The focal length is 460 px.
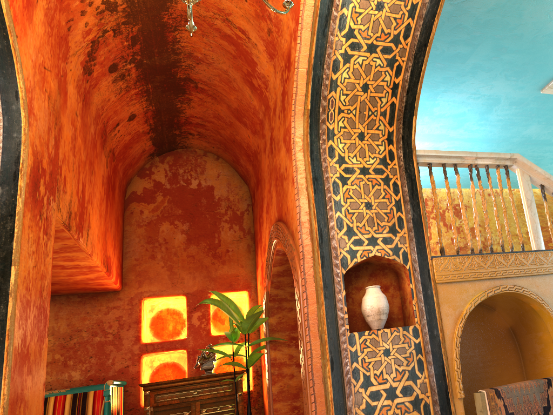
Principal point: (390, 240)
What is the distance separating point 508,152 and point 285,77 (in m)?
4.87

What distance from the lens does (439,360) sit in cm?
410

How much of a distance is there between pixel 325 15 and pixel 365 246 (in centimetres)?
197

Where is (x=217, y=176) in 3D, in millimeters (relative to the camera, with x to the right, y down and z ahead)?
(-3083, -1147, 8311)

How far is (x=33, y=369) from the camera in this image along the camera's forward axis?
3.41 metres

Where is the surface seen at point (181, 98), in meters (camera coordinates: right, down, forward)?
(-3.10, -2.10, 6.83)

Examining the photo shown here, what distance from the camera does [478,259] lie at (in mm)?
4528

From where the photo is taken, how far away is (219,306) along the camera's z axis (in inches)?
251

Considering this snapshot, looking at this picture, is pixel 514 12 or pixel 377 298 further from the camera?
pixel 514 12

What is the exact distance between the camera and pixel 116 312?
7.16 meters

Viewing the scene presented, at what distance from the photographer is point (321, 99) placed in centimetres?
419

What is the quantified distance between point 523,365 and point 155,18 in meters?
5.81

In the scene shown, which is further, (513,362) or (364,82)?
(513,362)

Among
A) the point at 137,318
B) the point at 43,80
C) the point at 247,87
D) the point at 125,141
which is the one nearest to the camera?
the point at 43,80

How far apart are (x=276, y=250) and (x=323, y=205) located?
201cm

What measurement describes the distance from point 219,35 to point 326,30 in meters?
2.35

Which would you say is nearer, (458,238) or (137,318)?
(137,318)

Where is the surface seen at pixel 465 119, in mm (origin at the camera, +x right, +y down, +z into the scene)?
(1152, -1844, 6994)

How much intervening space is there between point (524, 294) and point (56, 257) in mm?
5137

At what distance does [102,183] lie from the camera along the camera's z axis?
19.5ft

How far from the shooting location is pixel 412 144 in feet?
15.1

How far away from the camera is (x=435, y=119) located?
271 inches

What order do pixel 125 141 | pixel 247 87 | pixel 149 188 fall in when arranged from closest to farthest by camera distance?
1. pixel 247 87
2. pixel 125 141
3. pixel 149 188
